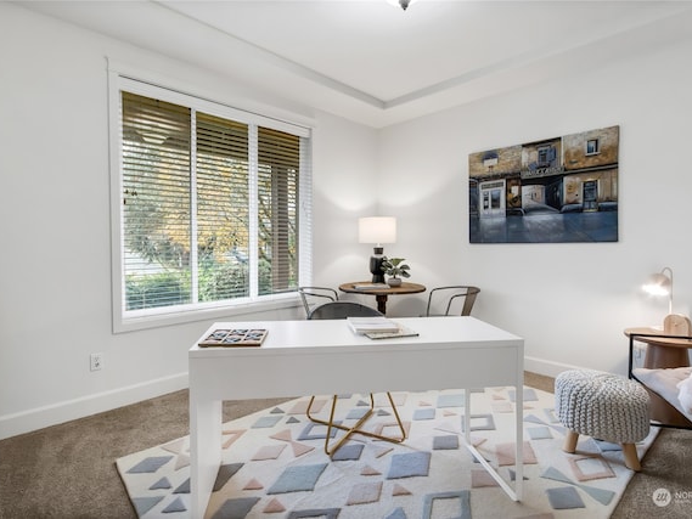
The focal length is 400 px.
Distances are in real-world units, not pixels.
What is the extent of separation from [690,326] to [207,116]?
12.4 ft

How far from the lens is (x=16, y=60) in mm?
2364

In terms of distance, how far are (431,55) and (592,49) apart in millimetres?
1115

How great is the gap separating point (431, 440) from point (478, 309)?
185 cm

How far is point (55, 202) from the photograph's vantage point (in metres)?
2.51

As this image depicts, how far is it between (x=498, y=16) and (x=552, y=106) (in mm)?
1094

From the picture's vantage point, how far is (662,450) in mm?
2137

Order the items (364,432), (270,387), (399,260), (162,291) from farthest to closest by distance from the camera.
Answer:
1. (399,260)
2. (162,291)
3. (364,432)
4. (270,387)

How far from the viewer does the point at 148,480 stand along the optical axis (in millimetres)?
1920

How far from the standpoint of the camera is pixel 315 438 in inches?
91.3

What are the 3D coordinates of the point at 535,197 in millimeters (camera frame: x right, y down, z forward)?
(1605, -524, 3390)

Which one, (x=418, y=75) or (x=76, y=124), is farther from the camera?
(x=418, y=75)

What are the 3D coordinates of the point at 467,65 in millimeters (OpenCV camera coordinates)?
(974, -1557, 3219)

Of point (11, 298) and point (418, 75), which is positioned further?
point (418, 75)

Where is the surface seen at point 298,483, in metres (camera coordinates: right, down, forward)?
(-0.22, 1.04, 1.88)

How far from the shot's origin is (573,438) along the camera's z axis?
2121 millimetres

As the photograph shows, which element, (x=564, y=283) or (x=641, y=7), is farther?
(x=564, y=283)

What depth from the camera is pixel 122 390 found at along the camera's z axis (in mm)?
2815

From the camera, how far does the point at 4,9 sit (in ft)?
7.60

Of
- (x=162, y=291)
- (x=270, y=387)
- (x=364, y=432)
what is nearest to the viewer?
(x=270, y=387)

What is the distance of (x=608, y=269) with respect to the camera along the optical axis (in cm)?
304

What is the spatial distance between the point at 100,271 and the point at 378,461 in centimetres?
213

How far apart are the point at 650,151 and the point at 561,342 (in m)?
1.59
